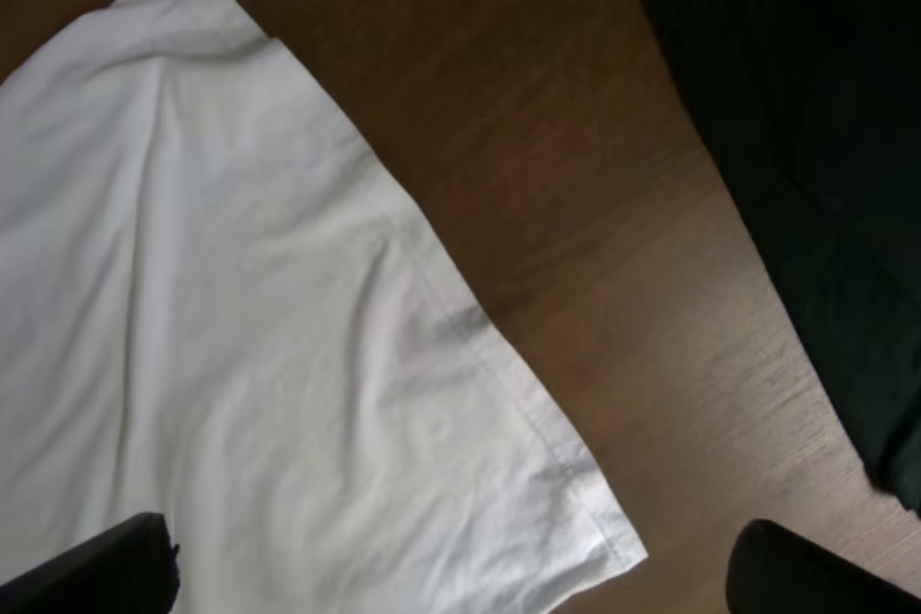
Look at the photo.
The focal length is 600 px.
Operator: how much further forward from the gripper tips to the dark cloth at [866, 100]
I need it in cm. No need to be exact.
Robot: 27 cm.
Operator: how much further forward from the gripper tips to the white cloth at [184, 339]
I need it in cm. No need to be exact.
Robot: 25 cm.
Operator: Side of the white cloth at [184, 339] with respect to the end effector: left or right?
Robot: Left.
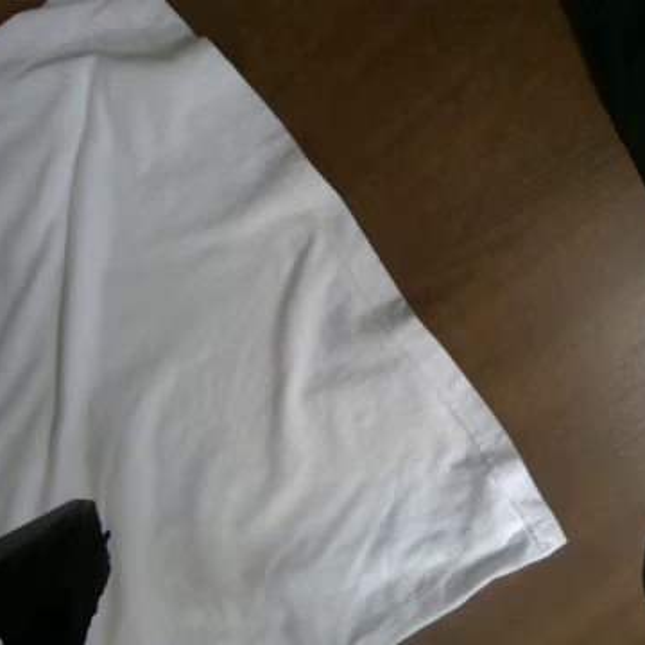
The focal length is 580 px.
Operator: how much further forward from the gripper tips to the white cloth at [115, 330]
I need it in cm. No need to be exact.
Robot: 25 cm.
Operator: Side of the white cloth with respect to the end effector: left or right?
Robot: Left.
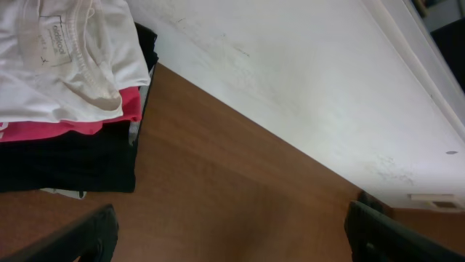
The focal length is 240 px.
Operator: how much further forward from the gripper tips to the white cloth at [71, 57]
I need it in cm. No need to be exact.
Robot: 22 cm.
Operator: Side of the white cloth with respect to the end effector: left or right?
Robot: Left.
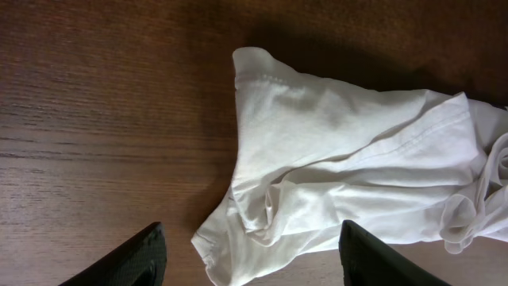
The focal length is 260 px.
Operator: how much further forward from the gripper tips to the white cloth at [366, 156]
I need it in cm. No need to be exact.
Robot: 9 cm.
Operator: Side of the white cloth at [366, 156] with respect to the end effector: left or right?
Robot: Right.
